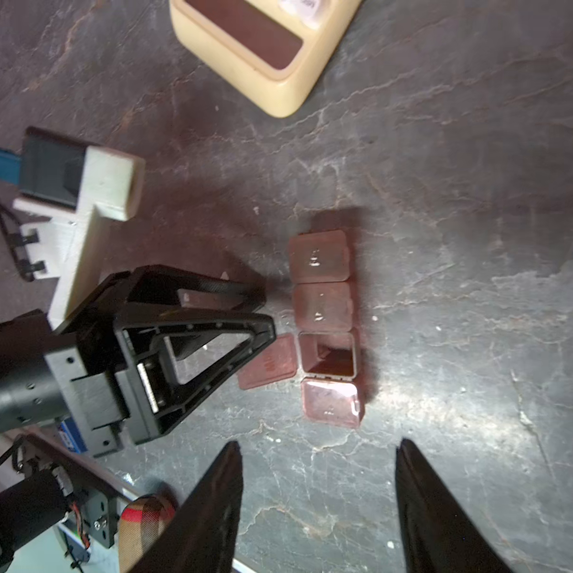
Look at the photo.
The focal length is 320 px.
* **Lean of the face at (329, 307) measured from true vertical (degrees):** 89°
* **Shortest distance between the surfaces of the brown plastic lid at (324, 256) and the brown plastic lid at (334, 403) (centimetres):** 5.8 cm
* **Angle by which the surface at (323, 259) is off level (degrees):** 1°
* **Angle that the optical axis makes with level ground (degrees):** 57°
